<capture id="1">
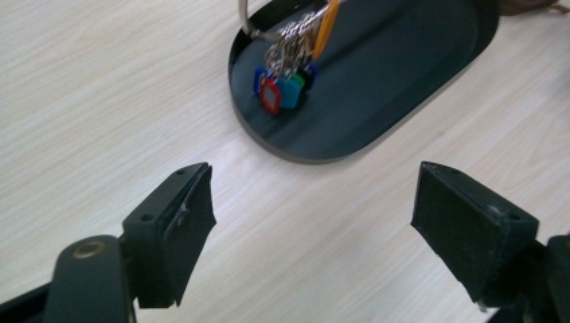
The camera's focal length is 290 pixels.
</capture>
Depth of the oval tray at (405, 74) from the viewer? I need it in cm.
Its depth is about 29.5 centimetres.

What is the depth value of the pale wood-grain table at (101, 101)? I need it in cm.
25.5 centimetres, roughly.

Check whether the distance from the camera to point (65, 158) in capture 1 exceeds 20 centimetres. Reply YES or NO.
YES

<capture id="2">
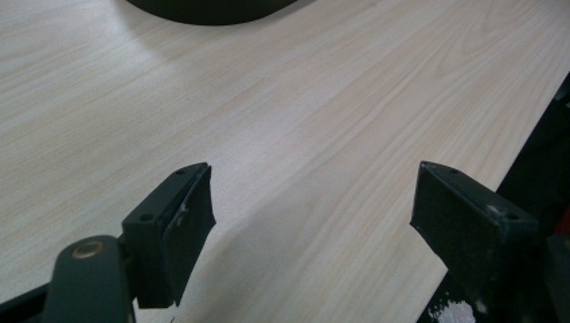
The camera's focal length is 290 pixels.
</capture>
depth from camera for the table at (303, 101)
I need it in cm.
17.9 centimetres, roughly.

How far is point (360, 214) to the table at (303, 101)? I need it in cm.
It's about 7.5 centimetres.

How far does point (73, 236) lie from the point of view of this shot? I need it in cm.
Roughly 12.5 centimetres from the viewpoint.

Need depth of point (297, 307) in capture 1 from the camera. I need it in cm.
24.1 centimetres.

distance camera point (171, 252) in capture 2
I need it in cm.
6.9 centimetres.

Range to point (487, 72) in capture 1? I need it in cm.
Estimated at 30.7 centimetres.

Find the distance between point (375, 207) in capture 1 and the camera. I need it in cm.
I'd say 26.5 centimetres.

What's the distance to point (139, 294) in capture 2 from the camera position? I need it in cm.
About 6.7 centimetres from the camera.

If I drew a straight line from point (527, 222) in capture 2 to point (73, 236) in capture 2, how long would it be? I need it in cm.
Close to 15.8 centimetres.

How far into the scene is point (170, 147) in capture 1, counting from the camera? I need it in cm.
Its depth is about 25.3 centimetres.

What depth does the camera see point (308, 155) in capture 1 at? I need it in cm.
Estimated at 26.9 centimetres.

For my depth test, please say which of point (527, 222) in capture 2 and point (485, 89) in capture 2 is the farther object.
Probably point (485, 89) in capture 2.

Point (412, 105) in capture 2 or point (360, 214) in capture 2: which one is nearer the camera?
The nearer one is point (360, 214) in capture 2.

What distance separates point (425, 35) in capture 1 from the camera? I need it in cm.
Roughly 30.6 centimetres from the viewpoint.

